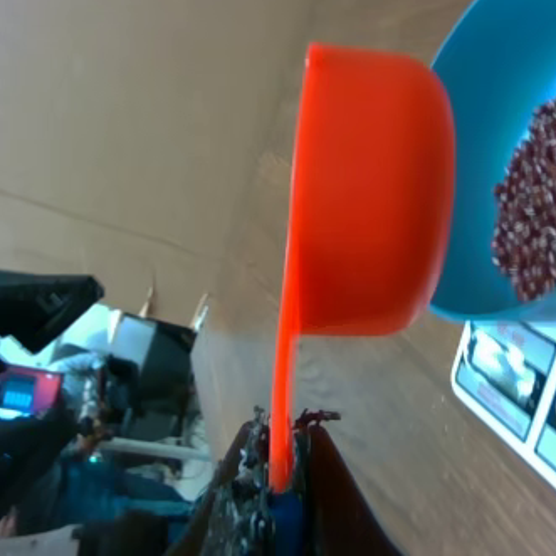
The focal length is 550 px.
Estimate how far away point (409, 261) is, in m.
0.10
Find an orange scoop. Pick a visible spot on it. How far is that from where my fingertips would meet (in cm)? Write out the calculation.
Where the fingertips would meet: pixel (296, 451), depth ≈ 9.5 cm
Orange scoop: pixel (375, 146), depth ≈ 9.9 cm
Ahead = object depth - fingertip depth = 9.9 - 9.5 = 0.4 cm
Right of the fingertips ≈ 1.4 cm
Down from the fingertips ≈ -5.4 cm
Straight-line distance = sqrt(ahead^2 + right^2 + down^2) = sqrt(0.4^2 + 1.4^2 + (-5.4)^2) = 5.6 cm
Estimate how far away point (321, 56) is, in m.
0.10
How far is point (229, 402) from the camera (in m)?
0.76
